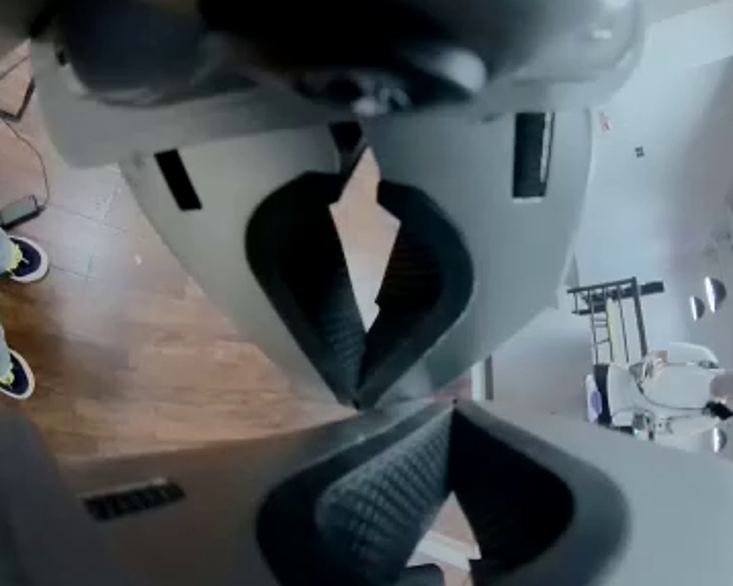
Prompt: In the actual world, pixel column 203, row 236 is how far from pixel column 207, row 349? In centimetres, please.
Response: Around 106.4 cm.

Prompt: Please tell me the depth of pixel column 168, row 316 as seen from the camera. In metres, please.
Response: Around 0.953 m.

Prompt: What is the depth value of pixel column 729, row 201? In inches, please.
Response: Around 95.1 in.

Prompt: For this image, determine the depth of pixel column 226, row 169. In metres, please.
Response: Around 0.075 m.

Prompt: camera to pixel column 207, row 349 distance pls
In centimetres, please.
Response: Around 101.6 cm.

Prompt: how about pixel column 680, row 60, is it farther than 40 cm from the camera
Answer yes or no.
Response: Yes.

